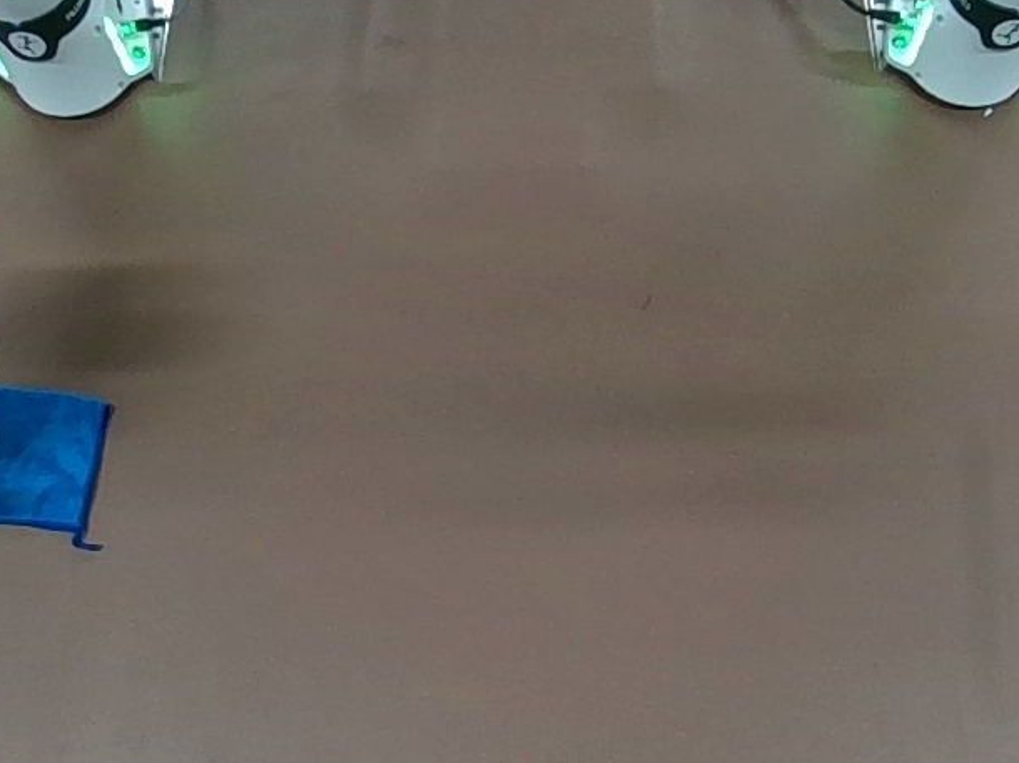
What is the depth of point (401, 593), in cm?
109.9
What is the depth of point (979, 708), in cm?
104.2
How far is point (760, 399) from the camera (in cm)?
116.0
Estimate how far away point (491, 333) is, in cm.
119.4
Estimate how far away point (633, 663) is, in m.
1.063
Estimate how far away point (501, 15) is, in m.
1.335
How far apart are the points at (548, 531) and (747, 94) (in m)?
0.593
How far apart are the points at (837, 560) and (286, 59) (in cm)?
87.4
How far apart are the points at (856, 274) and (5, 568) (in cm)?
95.8
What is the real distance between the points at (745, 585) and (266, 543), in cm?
48.8
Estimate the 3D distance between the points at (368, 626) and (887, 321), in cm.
64.4
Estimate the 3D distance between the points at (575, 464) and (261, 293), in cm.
40.4
